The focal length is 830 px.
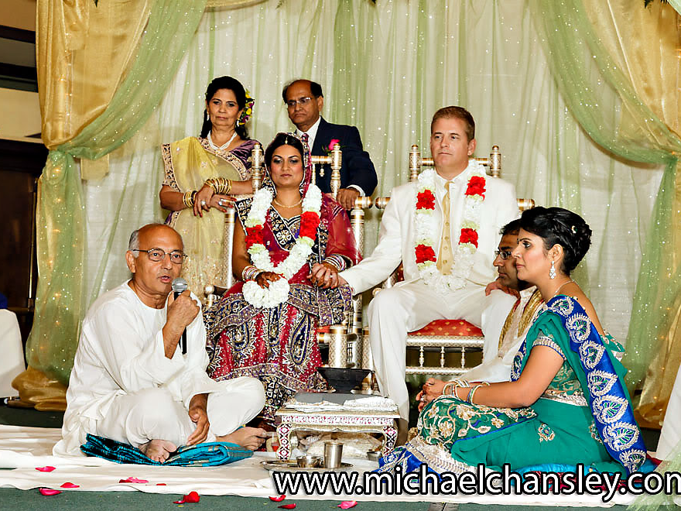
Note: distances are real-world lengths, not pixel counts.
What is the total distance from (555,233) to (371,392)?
1327 millimetres

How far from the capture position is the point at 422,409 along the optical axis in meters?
3.22

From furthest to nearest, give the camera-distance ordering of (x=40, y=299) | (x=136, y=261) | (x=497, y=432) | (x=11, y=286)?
(x=11, y=286) > (x=40, y=299) > (x=136, y=261) > (x=497, y=432)

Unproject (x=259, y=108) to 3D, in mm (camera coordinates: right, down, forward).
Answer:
(-600, -1094, 6130)

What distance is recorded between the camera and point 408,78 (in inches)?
234

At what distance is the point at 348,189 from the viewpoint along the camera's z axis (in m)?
4.95

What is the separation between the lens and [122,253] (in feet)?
19.0

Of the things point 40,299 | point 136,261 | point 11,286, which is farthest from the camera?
point 11,286

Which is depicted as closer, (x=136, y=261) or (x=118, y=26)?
(x=136, y=261)

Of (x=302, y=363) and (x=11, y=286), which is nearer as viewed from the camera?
(x=302, y=363)

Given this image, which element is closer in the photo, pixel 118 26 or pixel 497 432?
pixel 497 432

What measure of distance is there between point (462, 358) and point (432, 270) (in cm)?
52

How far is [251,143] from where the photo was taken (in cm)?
531

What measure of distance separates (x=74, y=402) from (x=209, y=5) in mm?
3493

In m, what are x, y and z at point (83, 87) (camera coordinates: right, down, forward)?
(-1.73, -1.14, 5.57)

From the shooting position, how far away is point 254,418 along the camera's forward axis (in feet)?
13.9

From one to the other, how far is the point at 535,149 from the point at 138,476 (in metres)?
3.73

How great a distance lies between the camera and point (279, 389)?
425 centimetres

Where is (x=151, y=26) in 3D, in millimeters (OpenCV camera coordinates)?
(-1278, -1544, 5571)

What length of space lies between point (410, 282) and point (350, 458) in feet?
4.21

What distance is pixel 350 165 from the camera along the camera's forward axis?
203 inches

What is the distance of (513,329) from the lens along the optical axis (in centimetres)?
358

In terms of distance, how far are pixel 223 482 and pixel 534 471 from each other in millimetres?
1114
